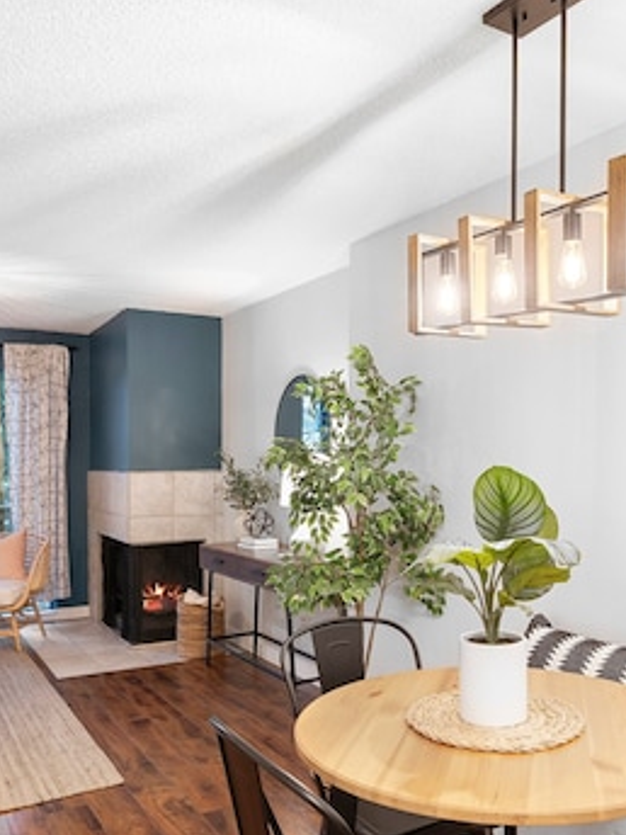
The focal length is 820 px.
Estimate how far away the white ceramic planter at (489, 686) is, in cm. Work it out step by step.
Endpoints: (481, 634), (482, 728)
Actual size ≈ 19.8 cm
Apparent size = √((482 − 481)² + (728 − 634)²) = 94 px
Depth = focal length × actual size ÷ apparent size = 820 × 19.8 ÷ 94 = 172.7 cm
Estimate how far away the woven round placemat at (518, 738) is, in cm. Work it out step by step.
Endpoints: (405, 716), (582, 730)
Actual size ≈ 37.9 cm
Apparent size = √((582 − 405)² + (730 − 716)²) = 178 px
Depth = focal length × actual size ÷ apparent size = 820 × 37.9 ÷ 178 = 174.6 cm
